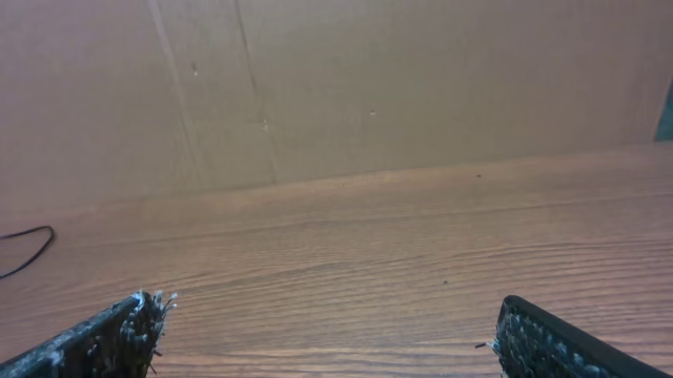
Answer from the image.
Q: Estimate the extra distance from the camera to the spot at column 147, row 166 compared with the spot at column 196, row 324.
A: 30.9 cm
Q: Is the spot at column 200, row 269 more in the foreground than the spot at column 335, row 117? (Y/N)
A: Y
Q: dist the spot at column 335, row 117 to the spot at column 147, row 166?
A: 38.2 cm
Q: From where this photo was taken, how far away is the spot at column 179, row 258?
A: 47.3 cm
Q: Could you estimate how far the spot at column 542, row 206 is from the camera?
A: 45.4 cm
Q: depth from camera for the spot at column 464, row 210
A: 47.3 cm
